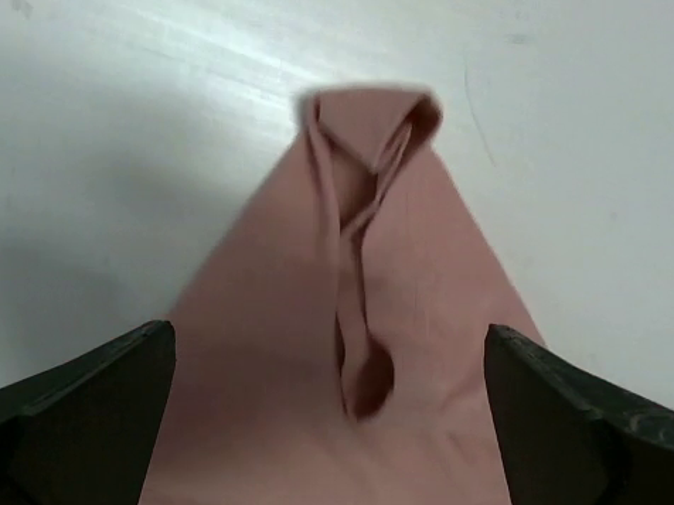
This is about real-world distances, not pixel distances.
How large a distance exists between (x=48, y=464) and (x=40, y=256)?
10.7 cm

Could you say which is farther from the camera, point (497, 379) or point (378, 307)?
point (378, 307)

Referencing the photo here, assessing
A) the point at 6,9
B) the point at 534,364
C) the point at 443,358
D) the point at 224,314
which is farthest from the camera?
the point at 443,358

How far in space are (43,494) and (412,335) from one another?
157 mm

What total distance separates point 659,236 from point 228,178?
19.4 centimetres

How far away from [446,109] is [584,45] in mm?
63

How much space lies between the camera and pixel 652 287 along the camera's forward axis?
0.255 m

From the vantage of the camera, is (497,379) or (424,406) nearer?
(497,379)

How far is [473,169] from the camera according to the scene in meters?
0.215

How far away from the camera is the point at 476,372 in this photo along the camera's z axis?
237mm

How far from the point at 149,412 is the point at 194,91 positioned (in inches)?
4.04

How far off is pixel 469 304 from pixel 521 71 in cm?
9.3

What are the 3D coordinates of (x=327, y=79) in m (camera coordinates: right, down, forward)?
(-0.003, -0.059, 0.192)

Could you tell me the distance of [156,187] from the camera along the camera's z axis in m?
0.184

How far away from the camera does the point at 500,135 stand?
0.707 feet

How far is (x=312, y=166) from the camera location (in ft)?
0.647

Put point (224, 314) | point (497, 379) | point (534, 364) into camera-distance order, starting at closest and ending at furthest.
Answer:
1. point (534, 364)
2. point (497, 379)
3. point (224, 314)

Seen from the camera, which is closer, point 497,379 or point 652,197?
point 497,379

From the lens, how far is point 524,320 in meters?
0.238

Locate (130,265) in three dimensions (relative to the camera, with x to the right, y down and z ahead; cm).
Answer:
(-6.9, 0.4, 18.7)

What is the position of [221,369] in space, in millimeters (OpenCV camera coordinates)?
(-42, 43, 202)

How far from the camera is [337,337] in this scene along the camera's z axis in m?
0.213

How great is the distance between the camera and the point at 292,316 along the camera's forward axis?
0.206 metres
